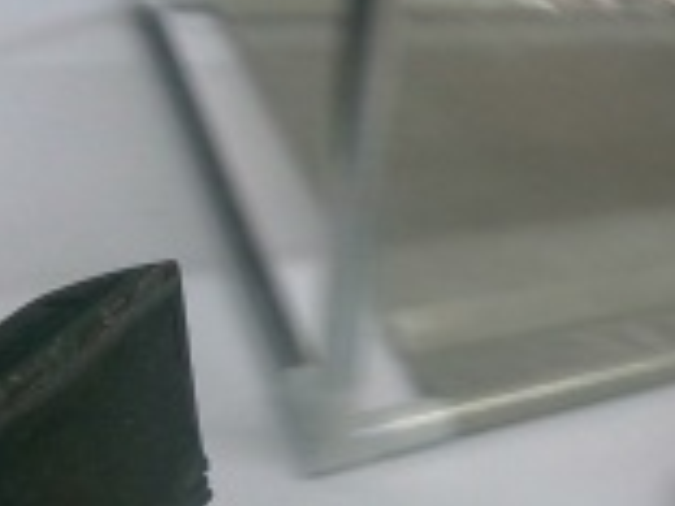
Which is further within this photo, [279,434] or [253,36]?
[253,36]

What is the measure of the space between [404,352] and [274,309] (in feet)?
0.129

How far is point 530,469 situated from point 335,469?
0.047 meters

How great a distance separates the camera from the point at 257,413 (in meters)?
0.240

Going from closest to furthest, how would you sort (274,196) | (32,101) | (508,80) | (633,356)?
(633,356) → (274,196) → (32,101) → (508,80)

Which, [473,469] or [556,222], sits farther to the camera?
[556,222]

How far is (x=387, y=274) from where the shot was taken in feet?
0.928

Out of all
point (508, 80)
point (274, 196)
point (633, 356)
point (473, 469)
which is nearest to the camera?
point (473, 469)

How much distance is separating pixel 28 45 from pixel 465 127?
6.49 inches

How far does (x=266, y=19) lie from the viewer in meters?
0.424

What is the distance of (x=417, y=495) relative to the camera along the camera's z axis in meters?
0.220

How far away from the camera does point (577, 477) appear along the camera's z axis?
0.738 ft

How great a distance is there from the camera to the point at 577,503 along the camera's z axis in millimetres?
218

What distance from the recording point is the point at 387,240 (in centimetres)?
29.6

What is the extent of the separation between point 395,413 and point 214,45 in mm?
214

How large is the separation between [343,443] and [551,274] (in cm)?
9.6

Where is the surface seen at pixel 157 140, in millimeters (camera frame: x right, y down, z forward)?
(-58, -38, 342)

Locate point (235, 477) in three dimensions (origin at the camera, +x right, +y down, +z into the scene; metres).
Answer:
(-0.022, 0.051, 0.224)

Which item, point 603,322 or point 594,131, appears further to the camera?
point 594,131

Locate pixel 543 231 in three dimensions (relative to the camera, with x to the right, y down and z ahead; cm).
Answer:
(6.8, -0.7, 30.6)

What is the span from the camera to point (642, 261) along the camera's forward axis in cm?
29.6

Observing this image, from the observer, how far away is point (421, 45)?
417 millimetres
